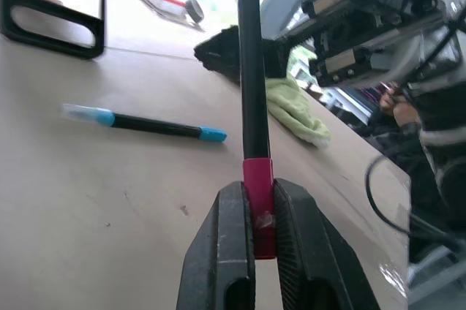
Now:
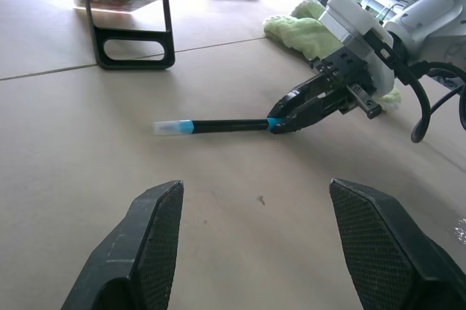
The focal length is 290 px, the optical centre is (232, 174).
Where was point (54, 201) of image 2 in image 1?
out of view
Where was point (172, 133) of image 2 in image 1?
[84, 121]
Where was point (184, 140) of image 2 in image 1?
[99, 132]
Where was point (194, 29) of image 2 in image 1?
[133, 34]
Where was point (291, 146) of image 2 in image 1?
[223, 161]
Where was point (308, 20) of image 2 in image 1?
hidden
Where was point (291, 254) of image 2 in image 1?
hidden
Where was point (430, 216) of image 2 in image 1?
[355, 247]
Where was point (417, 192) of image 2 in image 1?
[343, 223]
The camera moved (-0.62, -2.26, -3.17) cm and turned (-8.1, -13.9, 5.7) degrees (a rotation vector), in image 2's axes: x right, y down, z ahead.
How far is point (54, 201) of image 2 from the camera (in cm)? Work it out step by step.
Same point in image 1: out of view, so can't triangulate
Estimated depth ≈ 16.6 cm
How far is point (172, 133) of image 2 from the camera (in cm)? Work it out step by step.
Same point in image 1: (84, 121)
Lens distortion: small
Corrected for the turn = (84, 121) rotated by (8.1, 13.9, -5.7) degrees = (155, 95)
Disparity in y = 95 − 133 = -38 px
Pixels from centre = 95 − 174 = -79 px
Depth = (focal length × move down − pixels from centre × move ahead) / disparity = (290 × (-2.26) − (-79) × (-3.17)) / (-38) = (-655.4 − 250.43) / (-38) = -905.83 / (-38) = 23.8 cm
